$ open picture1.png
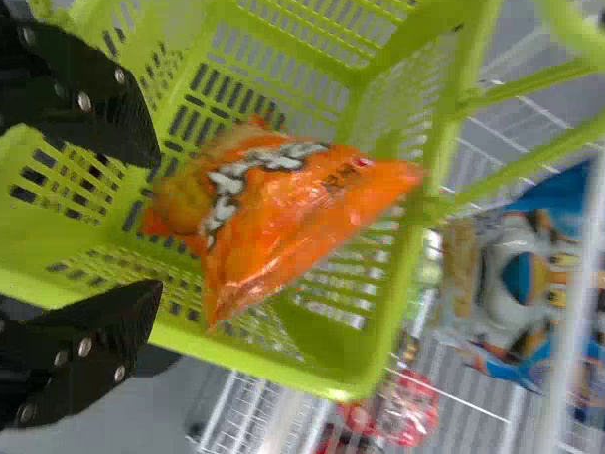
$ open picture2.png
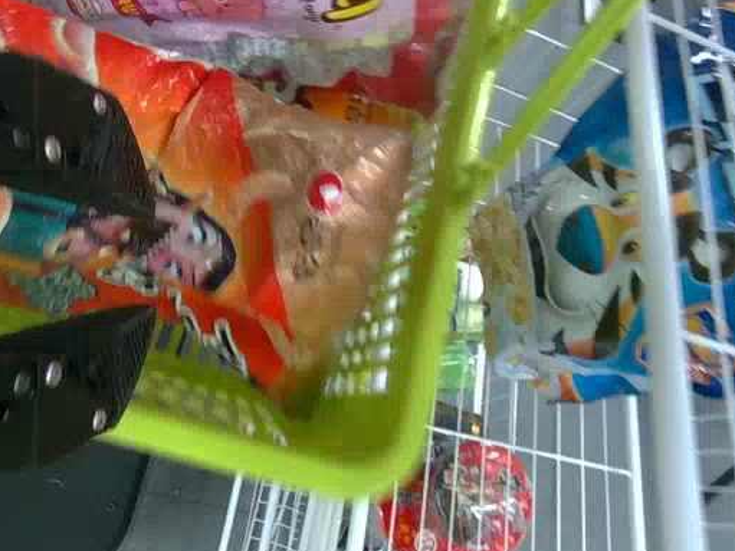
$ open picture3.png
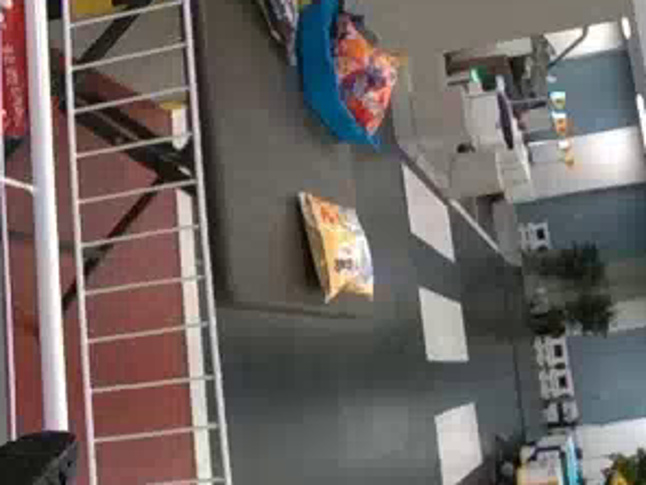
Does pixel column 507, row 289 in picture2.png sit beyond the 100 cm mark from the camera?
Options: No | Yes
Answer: No
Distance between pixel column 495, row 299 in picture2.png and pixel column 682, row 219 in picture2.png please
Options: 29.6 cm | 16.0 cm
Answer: 16.0 cm
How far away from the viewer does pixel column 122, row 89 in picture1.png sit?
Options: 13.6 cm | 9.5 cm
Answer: 13.6 cm
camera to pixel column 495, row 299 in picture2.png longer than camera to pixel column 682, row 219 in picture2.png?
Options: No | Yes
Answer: Yes
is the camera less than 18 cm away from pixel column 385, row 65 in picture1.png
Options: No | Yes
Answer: No
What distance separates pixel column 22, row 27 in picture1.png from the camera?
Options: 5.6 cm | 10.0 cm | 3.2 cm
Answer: 10.0 cm
